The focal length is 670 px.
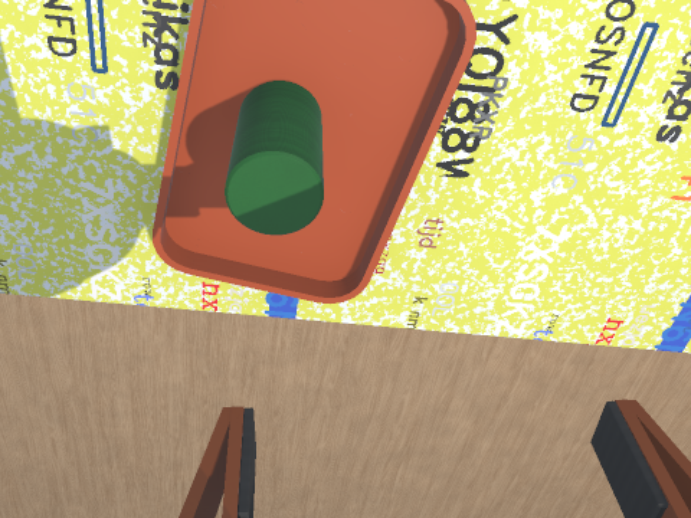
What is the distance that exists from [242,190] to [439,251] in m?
0.131

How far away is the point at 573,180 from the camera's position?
30.7cm

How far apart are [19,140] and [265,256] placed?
12.2cm

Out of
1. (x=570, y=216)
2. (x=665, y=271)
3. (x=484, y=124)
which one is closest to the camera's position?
(x=484, y=124)

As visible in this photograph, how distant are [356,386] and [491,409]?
11.80 inches

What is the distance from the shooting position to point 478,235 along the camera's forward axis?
1.061 feet

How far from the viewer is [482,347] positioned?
1.327 metres

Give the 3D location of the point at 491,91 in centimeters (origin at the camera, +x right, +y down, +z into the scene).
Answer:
(6.0, -6.9, 27.8)

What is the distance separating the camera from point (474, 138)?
0.291 m

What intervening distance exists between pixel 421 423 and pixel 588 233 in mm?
1201

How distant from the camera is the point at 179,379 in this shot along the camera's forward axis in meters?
1.354

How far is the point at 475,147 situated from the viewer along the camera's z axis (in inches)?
11.57

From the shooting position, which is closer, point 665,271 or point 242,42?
point 242,42

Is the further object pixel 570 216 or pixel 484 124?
pixel 570 216

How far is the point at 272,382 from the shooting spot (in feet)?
4.489

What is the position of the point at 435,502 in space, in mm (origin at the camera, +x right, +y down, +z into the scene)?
(220, 600, 1658)

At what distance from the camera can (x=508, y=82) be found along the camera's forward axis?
276 mm
